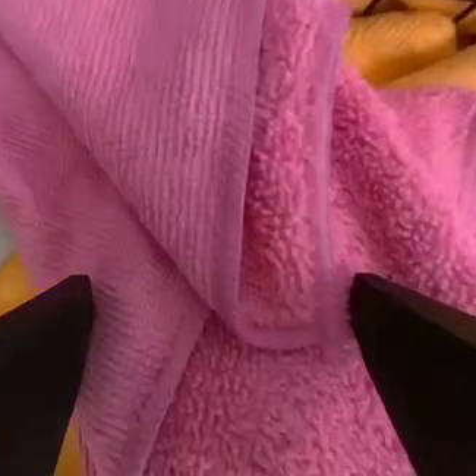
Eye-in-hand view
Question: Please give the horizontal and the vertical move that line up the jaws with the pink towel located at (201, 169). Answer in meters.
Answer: Left by 0.006 m, up by 0.030 m

